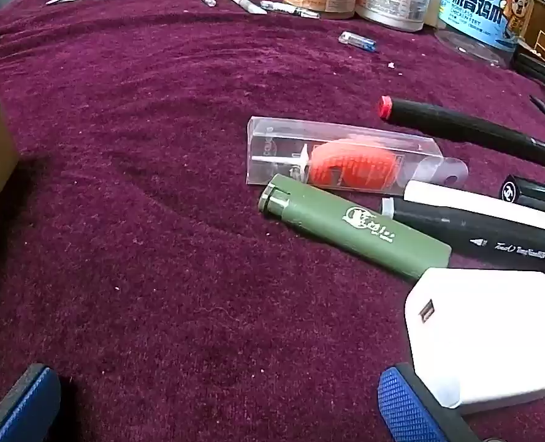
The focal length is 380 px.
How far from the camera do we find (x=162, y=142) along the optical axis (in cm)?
18.5

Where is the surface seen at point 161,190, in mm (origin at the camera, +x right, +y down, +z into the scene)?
(-49, -14, 161)

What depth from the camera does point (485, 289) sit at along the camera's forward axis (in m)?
0.111

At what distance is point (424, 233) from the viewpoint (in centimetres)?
15.2

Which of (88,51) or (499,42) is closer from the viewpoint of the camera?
(88,51)

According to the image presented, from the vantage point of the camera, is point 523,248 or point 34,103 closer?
point 523,248

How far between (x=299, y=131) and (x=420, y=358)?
0.100 metres

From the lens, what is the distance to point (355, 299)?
0.134 m

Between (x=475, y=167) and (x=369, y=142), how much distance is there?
0.309 feet

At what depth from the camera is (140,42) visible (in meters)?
0.280

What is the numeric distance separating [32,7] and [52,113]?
0.372 meters

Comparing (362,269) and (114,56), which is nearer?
(362,269)

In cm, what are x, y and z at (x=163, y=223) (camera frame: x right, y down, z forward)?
(-4.4, 0.1, 14.8)

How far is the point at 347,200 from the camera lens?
0.154 m

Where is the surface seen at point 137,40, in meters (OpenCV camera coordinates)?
(-0.109, -0.160, 0.284)

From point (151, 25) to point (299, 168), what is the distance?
0.837 ft

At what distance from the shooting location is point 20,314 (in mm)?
112

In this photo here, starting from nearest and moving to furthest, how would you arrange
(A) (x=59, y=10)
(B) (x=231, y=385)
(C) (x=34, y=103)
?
(B) (x=231, y=385) < (C) (x=34, y=103) < (A) (x=59, y=10)

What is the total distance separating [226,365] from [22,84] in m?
0.261

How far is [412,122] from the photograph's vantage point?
0.714 ft

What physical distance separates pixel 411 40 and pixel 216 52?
0.213m

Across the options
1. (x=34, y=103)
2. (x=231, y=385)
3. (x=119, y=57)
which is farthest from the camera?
(x=119, y=57)

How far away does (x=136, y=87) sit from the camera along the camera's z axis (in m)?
0.224
